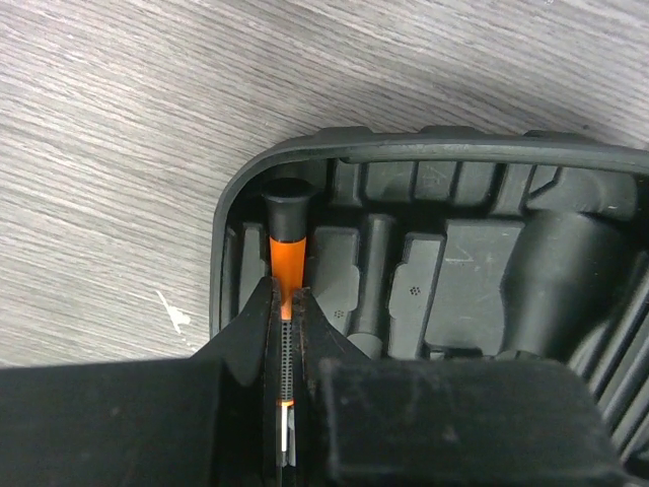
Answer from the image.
If the camera swivels sideways, in which direction, left or right, is the case at pixel column 476, row 264 lost before it is ever centred? Answer: left
After spinning the image a full circle, would the case at pixel column 476, row 264 lie right or left of centre? Answer: right
